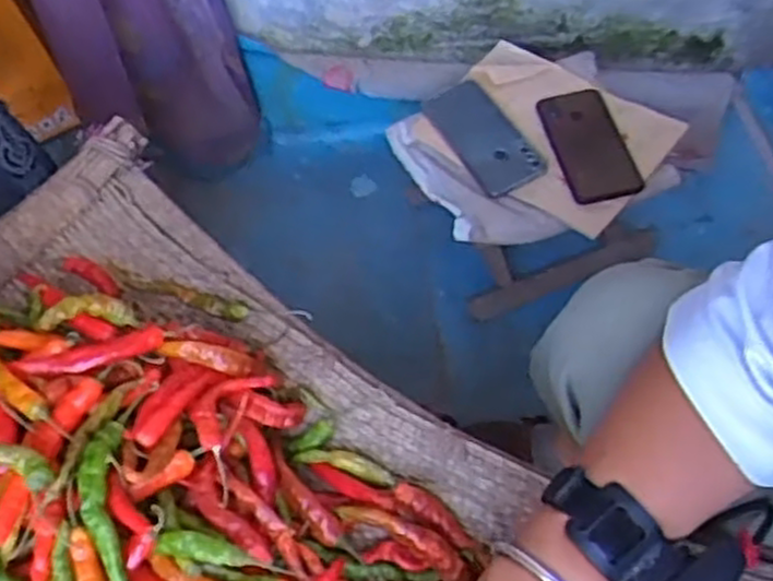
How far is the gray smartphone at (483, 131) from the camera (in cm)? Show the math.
Edges: (446, 90), (521, 186)
True size across the view ~ 14.1 cm
Size in the image = sqrt((521 - 446)**2 + (186 - 90)**2) = 122 px
Focal length ~ 810 px
Distance from the camera = focal length * true size / size in the image = 810 * 14.1 / 122 = 93.6 cm
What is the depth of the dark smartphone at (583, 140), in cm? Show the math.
Edges: (562, 94), (612, 199)
True size across the view ~ 13.3 cm
Size in the image = sqrt((612 - 562)**2 + (199 - 94)**2) = 116 px
Distance from the camera = focal length * true size / size in the image = 810 * 13.3 / 116 = 92.9 cm
